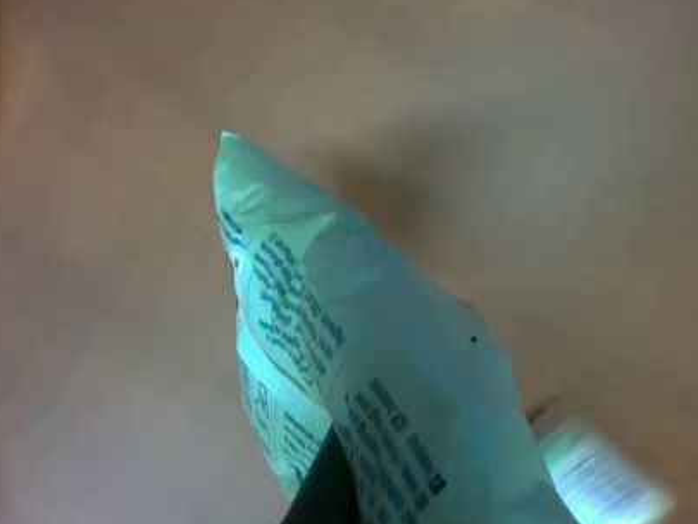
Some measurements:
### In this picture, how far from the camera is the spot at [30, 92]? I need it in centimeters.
22.3 centimeters

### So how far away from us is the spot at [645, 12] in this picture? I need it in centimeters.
18.7 centimeters

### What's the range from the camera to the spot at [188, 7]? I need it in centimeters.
21.0 centimeters

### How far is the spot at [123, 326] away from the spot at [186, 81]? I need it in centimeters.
9.7 centimeters

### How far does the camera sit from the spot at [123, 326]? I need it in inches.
9.0 inches

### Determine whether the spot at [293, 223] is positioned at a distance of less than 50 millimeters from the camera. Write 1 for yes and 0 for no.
0

